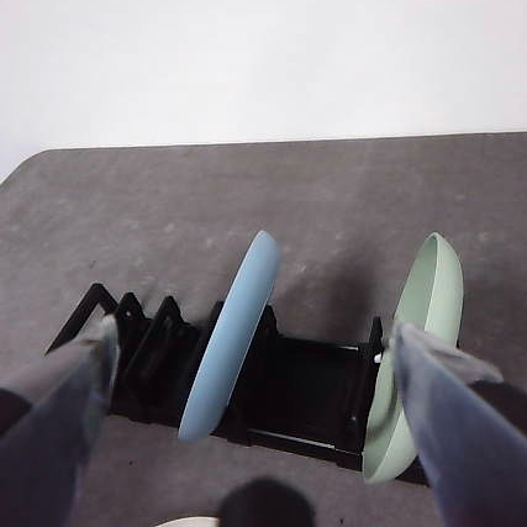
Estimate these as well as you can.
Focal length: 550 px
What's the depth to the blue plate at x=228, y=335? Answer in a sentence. From the viewpoint of this photo, the blue plate at x=228, y=335 is 41.2 centimetres away.
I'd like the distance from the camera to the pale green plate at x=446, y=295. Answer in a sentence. The pale green plate at x=446, y=295 lies at roughly 36.9 centimetres from the camera.
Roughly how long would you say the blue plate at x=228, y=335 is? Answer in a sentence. The overall length of the blue plate at x=228, y=335 works out to 17.7 centimetres.
